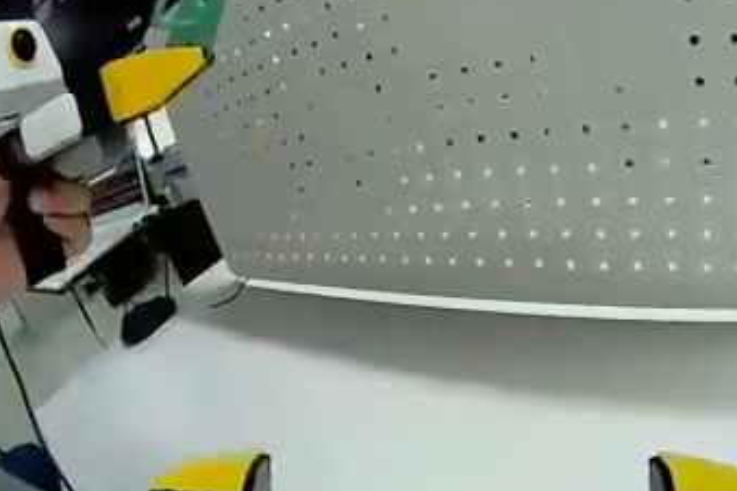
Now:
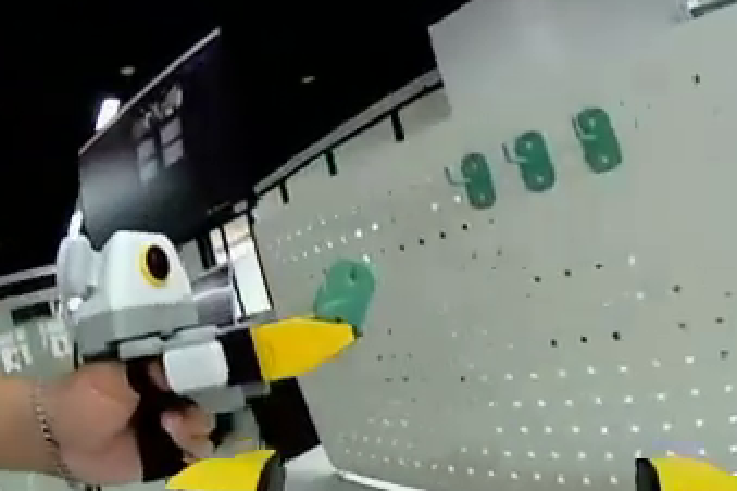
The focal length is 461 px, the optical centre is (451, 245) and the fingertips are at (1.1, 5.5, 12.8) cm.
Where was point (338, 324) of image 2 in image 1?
[188, 48]
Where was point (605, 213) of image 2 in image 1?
out of view
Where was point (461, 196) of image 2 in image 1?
out of view
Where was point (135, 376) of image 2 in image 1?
[1, 160]
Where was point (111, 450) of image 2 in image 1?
out of view
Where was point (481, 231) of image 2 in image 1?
out of view
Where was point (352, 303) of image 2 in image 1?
[202, 24]
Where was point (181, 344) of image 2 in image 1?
[38, 107]
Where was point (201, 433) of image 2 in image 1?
[73, 212]
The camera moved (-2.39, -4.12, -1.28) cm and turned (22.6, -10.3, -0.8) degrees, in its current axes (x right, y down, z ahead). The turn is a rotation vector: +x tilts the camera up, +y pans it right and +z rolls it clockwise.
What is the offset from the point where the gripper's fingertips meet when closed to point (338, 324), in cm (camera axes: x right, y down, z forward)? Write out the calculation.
In image 1: (188, 48)
Lens distortion: too large to triangulate
Estimated depth ≈ 21.3 cm
Right of the camera ≈ -5.4 cm
Down from the camera ≈ 3.8 cm
Offset = (right, down, depth) - fingertips = (-5.4, 3.8, 21.3) - (1.1, 5.5, 12.8) = (-6.5, -1.7, 8.5) cm
If I closed now, would that point be between the fingertips? no
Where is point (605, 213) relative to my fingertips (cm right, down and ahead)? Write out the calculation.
In image 1: out of view, so can't triangulate
Estimated depth ≈ 30.6 cm
Right of the camera ≈ 10.6 cm
Down from the camera ≈ -2.2 cm
Offset = (right, down, depth) - fingertips = (10.6, -2.2, 30.6) - (1.1, 5.5, 12.8) = (9.5, -7.7, 17.8) cm
If I closed now, would that point be between the fingertips? no
